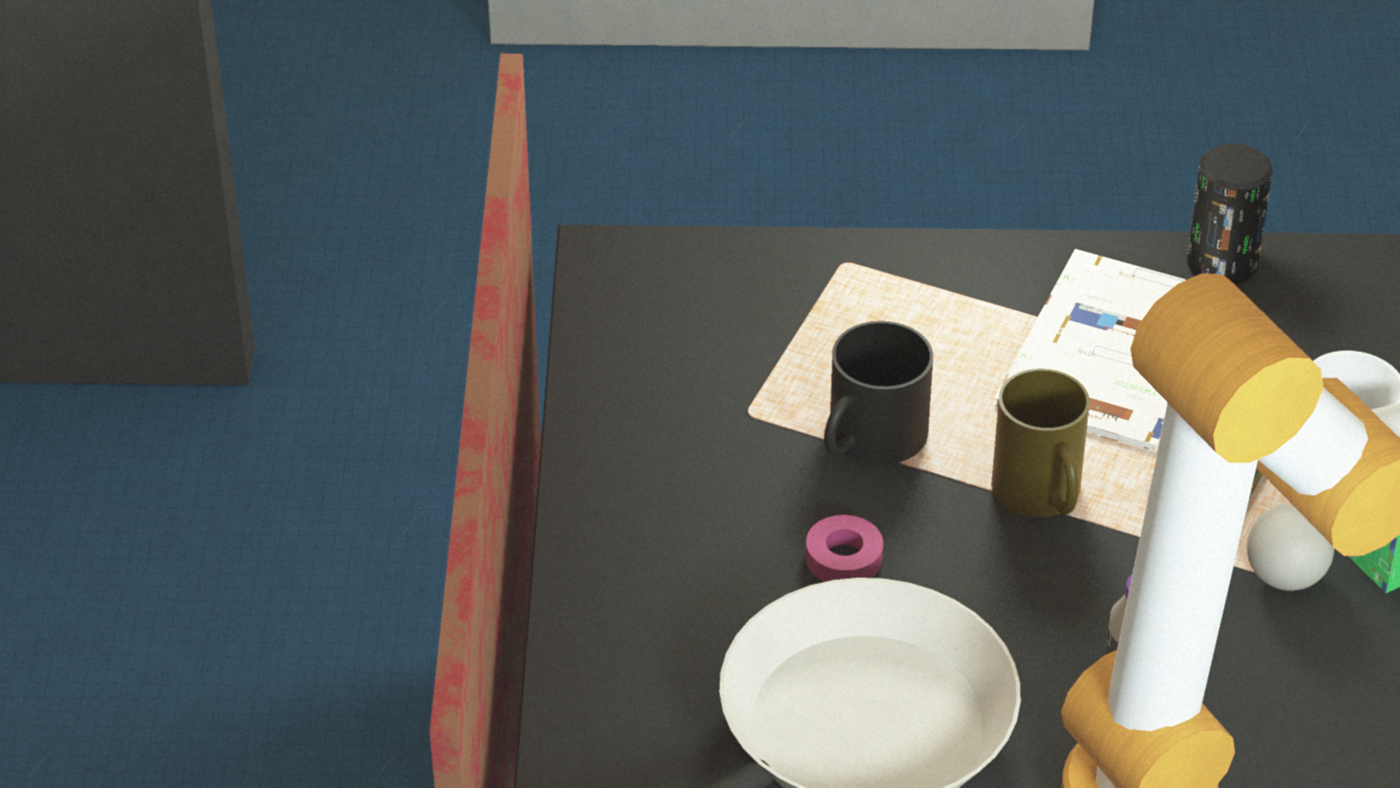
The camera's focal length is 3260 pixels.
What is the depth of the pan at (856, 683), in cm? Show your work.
Physical size ≈ 24.0 cm
Edges: (720, 683), (1019, 683)
Size in pixels = 1019 − 720 = 299 px
Distance = focal length × physical size ÷ size in pixels = 3260 × 24.0 ÷ 299 = 261.7 cm
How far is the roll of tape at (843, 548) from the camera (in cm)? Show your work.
Physical size ≈ 6.4 cm
Edges: (806, 548), (882, 548)
Size in pixels = 882 − 806 = 76 px
Distance = focal length × physical size ÷ size in pixels = 3260 × 6.4 ÷ 76 = 274.5 cm
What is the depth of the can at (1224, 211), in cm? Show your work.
Physical size ≈ 6.4 cm
Edges: (1194, 207), (1265, 218)
Size in pixels = √((1265 − 1194)² + (218 − 207)²) = 72 px
Distance = focal length × physical size ÷ size in pixels = 3260 × 6.4 ÷ 72 = 289.8 cm
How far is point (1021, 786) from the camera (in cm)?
258.2
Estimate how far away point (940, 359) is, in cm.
294.6
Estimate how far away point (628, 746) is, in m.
2.613
